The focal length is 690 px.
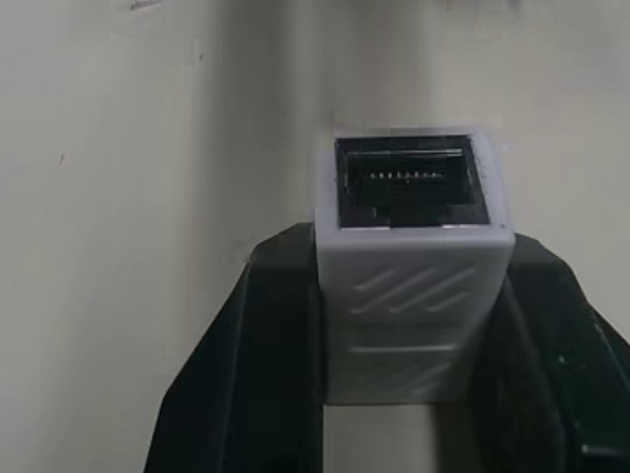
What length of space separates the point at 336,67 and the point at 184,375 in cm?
8.4

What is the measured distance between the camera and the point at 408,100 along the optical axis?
0.13 meters

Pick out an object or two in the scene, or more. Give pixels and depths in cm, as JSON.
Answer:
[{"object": "small white boxy plastic coupler", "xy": [412, 237], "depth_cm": 7.2}]

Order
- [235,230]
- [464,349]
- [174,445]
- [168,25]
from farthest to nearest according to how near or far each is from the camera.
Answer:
[168,25], [235,230], [464,349], [174,445]

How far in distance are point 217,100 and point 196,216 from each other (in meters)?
0.03

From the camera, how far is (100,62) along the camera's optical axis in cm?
13.7

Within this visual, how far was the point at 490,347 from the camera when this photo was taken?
8.0 cm

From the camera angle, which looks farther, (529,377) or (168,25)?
(168,25)

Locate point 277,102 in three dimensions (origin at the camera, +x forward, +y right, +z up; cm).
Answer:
(13.0, -0.7, 2.6)

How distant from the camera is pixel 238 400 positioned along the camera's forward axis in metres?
0.07

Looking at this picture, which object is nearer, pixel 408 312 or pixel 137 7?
pixel 408 312

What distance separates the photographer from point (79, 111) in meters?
0.13

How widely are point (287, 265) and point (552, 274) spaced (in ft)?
0.10

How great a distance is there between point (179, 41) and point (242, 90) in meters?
0.02

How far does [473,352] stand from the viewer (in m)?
0.08

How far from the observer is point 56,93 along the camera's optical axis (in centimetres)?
13.2

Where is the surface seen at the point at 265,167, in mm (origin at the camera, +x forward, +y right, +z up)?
(121, -9, 12)

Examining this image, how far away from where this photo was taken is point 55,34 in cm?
14.3
